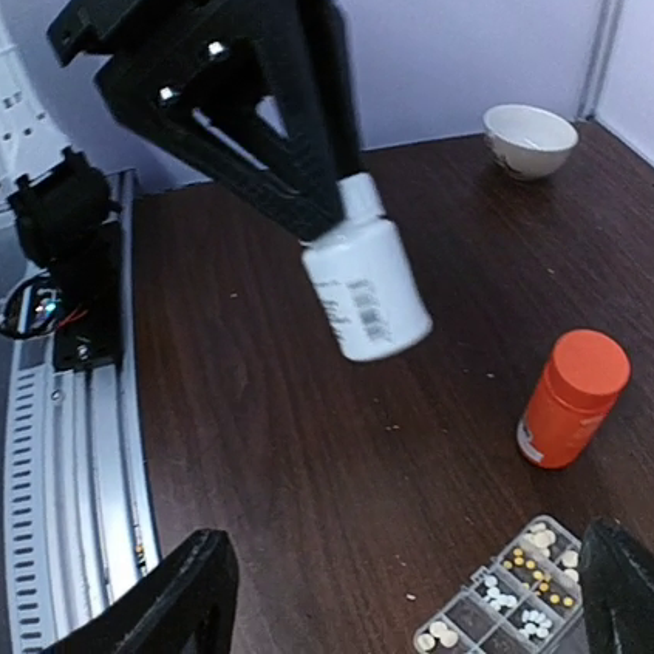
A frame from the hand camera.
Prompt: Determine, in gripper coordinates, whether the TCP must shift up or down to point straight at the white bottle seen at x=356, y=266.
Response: up

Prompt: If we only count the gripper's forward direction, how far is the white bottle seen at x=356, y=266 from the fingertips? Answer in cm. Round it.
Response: approx. 9 centimeters

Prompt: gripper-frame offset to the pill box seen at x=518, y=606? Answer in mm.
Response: right by 76 millimeters, down by 227 millimeters and forward by 119 millimeters

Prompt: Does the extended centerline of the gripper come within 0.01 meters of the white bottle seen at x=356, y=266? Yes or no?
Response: no

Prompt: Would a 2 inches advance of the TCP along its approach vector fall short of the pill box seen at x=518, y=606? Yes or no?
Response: yes

